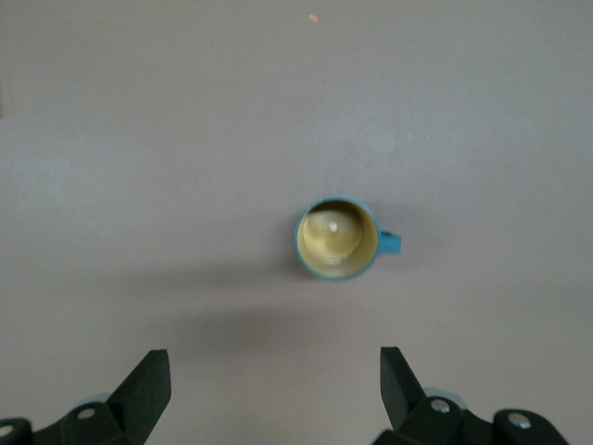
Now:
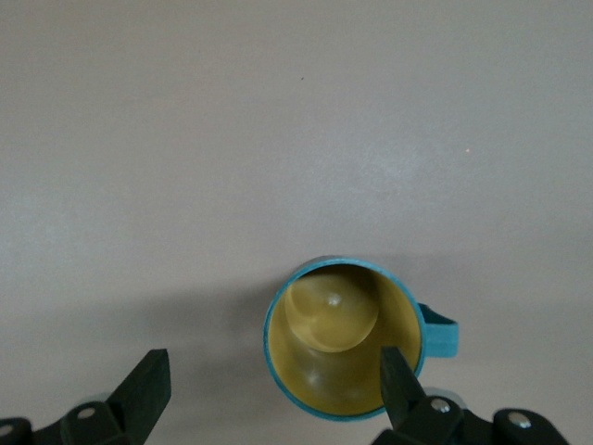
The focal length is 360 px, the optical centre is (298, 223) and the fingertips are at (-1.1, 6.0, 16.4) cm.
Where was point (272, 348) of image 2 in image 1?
[299, 246]
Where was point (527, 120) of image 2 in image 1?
[468, 119]
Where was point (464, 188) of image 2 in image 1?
[423, 162]
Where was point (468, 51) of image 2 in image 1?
[434, 70]
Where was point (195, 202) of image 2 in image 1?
[247, 162]
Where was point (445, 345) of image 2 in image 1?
[392, 247]
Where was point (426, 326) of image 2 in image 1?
[382, 237]
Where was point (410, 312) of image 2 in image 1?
[375, 232]
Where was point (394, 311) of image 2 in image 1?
[368, 234]
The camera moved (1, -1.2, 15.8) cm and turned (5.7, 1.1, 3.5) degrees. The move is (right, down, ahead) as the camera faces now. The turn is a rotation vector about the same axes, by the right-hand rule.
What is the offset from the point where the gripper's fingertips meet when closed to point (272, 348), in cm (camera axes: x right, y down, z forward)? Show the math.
In image 1: (299, 246)
Lens distortion: small
Without the rotation = (299, 246) rotated by (-5.7, -1.1, -3.5) degrees = (295, 282)
Shift in y = 282 - 348 = -66 px
Pixels from centre = 282 - 223 = 59 px
Depth = (focal length * move down - pixels from centre * move ahead) / shift = (360 * (-1.2) - 59 * 15.8) / (-66) = (-432 - 932.2) / (-66) = -1364.2 / (-66) = 20.7 cm
Right of the camera = (x - centre x) * depth / focal length = (272 - 298) * 20.7 / 360 = -1.5 cm
Down from the camera = (y - centre y) * depth / focal length = (348 - 223) * 20.7 / 360 = 7.2 cm
Offset = (right, down, depth) - fingertips = (-1.5, 7.2, 20.7) - (-1.1, 6.0, 16.4) = (-0.4, 1.2, 4.3) cm
Between the fingers? no
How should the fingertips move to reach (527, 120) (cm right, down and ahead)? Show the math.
In image 1: (468, 119)
Lens distortion: small
Without the rotation = (468, 119) rotated by (-5.7, -1.1, -3.5) degrees = (450, 148)
Shift in x = 450 - 527 = -77 px
Pixels from centre = 450 - 298 = 152 px
Depth = (focal length * move right - pixels from centre * move ahead) / shift = (360 * 1 - 152 * 15.8) / (-77) = (360 - 2401.6) / (-77) = -2041.6 / (-77) = 26.5 cm
Right of the camera ~ 17.1 cm
Down from the camera ~ -7.8 cm
Offset = (right, down, depth) - fingertips = (17.1, -7.8, 26.5) - (-1.1, 6.0, 16.4) = (18.2, -13.8, 10.1) cm
Between the fingers? no
